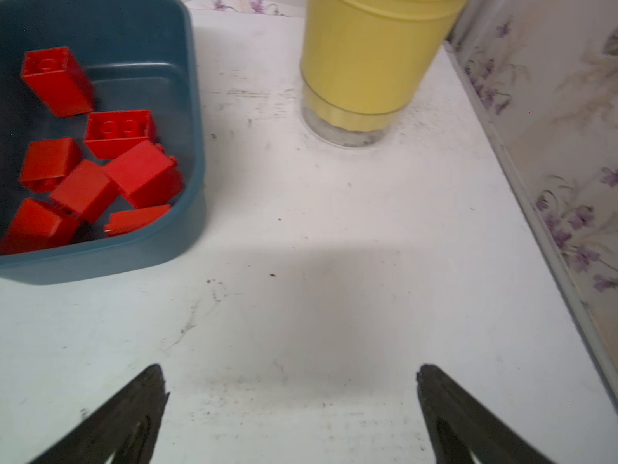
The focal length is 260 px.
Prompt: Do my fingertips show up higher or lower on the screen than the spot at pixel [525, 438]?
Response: higher

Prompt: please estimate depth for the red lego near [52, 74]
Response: 21.4 cm

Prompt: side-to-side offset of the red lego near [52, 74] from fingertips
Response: 19.1 cm to the left

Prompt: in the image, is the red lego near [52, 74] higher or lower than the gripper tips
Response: higher

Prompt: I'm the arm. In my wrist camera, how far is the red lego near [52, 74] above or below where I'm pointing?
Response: 9.7 cm up

